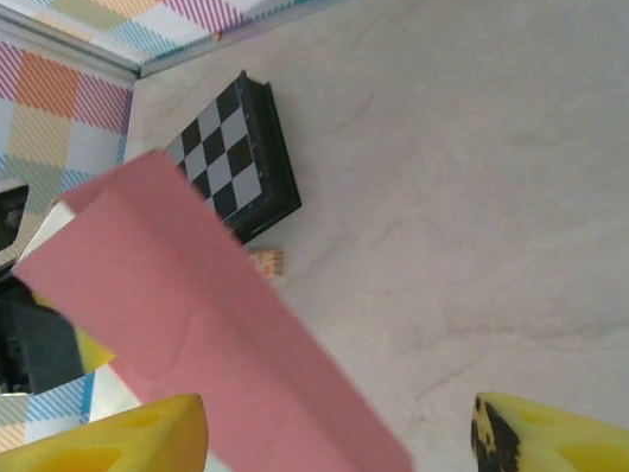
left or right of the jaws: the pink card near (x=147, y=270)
The pink card near (x=147, y=270)? left.
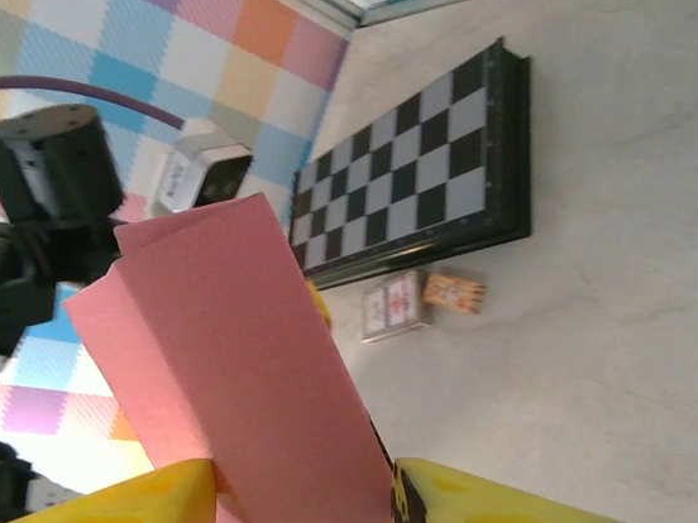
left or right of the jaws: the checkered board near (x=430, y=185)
The checkered board near (x=430, y=185)? right.
